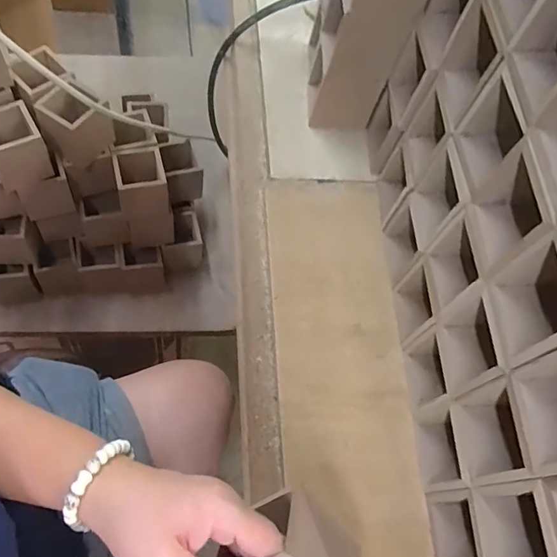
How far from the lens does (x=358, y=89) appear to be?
28.18 inches

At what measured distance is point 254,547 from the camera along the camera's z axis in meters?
0.228

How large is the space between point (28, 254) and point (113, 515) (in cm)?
48.8

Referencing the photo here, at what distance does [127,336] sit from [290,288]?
0.334 meters

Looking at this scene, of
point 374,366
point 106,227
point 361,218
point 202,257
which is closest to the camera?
point 374,366

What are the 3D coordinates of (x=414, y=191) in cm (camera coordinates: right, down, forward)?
(11.1, -7.0, 43.8)

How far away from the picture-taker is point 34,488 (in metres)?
0.243

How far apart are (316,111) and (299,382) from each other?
1.525 ft

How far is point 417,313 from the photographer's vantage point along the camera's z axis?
1.485 feet

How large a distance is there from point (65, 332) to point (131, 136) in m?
0.289

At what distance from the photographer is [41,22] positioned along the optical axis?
3.595 feet

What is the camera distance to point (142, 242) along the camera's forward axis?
66.7 cm

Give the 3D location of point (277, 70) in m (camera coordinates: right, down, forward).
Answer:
(-0.007, -0.221, 0.557)

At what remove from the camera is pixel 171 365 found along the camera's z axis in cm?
52.3

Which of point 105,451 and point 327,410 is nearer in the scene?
point 105,451

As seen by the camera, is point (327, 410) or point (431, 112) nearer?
point (327, 410)

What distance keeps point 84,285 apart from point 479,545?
590 mm

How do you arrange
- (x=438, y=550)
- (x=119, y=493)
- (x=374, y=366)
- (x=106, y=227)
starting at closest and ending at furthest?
(x=119, y=493)
(x=438, y=550)
(x=374, y=366)
(x=106, y=227)

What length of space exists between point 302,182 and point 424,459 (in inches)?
11.35

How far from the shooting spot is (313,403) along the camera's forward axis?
392mm

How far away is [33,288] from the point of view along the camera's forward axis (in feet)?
2.163

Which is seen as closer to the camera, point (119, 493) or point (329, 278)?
point (119, 493)

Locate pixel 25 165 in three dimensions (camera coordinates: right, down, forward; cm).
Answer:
(-29.5, -13.1, 53.0)
